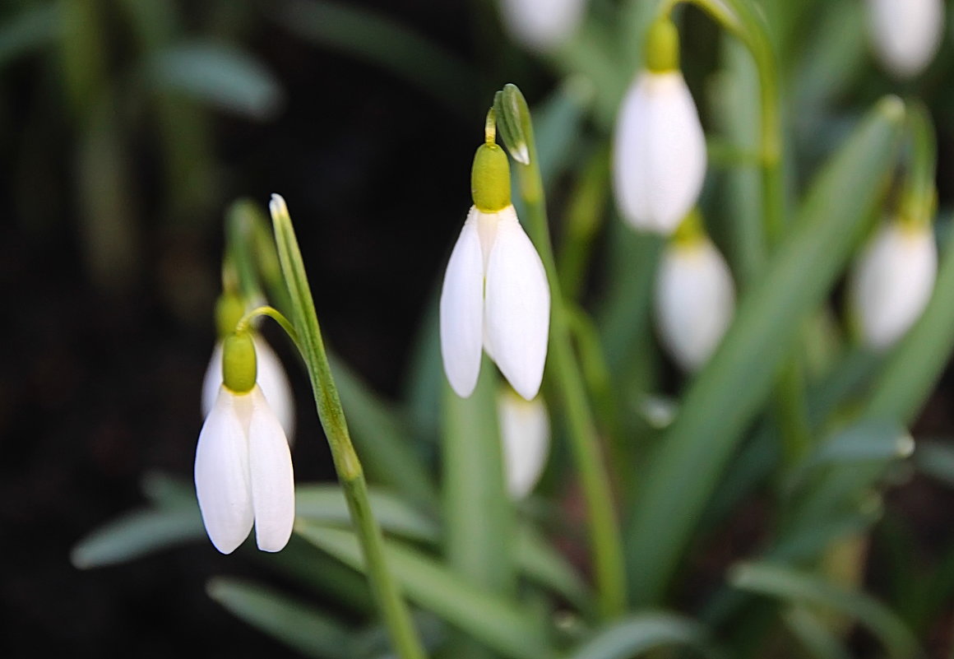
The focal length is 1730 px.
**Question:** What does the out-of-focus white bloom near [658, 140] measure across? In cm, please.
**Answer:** The out-of-focus white bloom near [658, 140]: about 1.1 cm.

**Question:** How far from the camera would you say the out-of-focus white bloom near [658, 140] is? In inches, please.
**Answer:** That's 8.1 in.

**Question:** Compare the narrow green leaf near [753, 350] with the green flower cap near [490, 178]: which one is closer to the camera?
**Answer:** I'd say the green flower cap.

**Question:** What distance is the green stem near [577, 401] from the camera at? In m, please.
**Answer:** 0.208 m, roughly.

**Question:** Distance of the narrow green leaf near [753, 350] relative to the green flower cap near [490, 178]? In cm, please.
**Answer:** That's roughly 7.2 cm.

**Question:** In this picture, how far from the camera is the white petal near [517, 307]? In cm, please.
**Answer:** Estimated at 17.4 cm.

